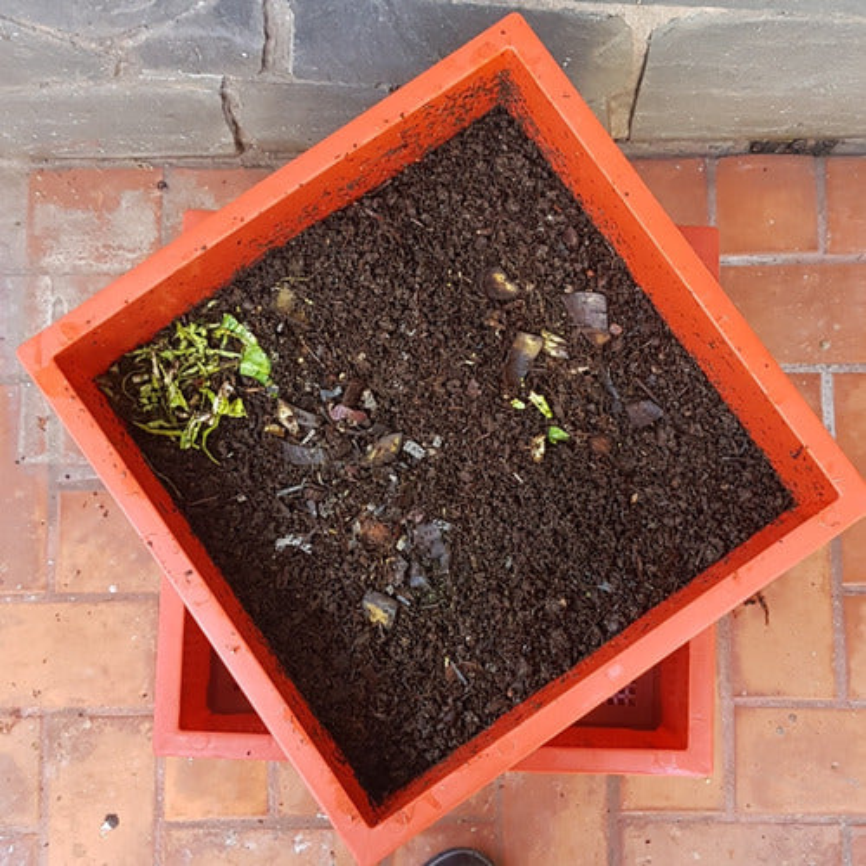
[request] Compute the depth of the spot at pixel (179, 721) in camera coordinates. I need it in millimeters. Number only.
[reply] 1161
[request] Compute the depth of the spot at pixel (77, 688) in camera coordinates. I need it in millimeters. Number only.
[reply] 1407
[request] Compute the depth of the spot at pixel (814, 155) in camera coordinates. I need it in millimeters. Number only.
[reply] 1406
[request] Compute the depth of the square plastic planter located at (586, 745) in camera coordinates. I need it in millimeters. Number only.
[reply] 1192
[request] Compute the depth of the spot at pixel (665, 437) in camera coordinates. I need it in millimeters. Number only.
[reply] 1126
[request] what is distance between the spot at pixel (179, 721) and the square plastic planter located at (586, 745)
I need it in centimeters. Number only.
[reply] 37.2
